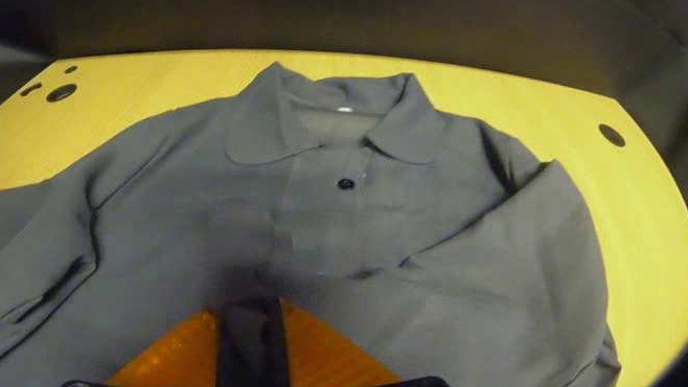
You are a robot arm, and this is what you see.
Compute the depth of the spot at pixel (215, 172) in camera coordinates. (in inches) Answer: roughly 10.5 inches
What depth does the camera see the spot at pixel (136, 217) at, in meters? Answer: roughly 0.224 meters
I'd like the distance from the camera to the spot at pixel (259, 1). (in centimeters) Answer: roughly 34.5 centimeters
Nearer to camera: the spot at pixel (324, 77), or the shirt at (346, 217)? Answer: the shirt at (346, 217)
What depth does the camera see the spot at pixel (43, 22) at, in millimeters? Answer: roughly 296 millimeters
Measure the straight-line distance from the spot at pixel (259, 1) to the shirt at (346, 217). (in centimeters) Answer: roughly 31.8 centimeters
